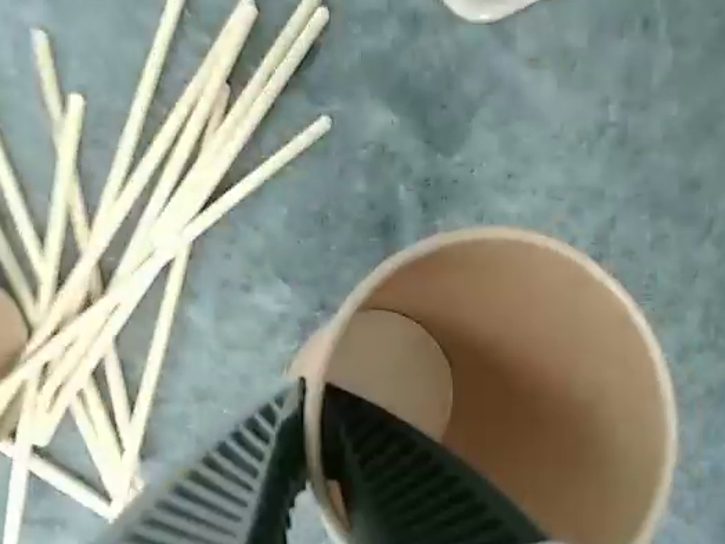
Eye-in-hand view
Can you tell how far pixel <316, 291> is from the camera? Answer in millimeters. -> 226 mm or so.
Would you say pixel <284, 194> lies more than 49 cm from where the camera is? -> No
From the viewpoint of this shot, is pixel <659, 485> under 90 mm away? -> No
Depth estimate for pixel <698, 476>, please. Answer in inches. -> Its depth is about 9.0 in.
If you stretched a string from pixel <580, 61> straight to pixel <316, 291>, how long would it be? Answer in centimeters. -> Best guess: 11.5 cm.
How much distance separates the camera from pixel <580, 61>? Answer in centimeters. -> Looks like 20.0 cm.
